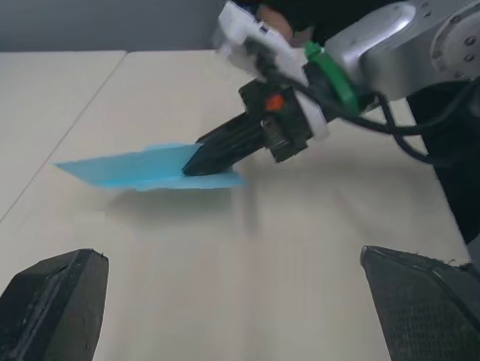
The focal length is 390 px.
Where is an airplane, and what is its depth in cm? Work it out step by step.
Position in the image: (136, 169)
Edge pixels: (148, 147), (150, 189)
Size in pixels = sqrt((150 - 148)**2 + (189 - 147)**2) = 42 px
True size ~ 3.3 cm
Depth = focal length * true size / size in pixels = 390 * 3.3 / 42 = 30.6 cm
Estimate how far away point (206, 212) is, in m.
0.330
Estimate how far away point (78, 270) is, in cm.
7.7
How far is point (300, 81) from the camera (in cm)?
25.4
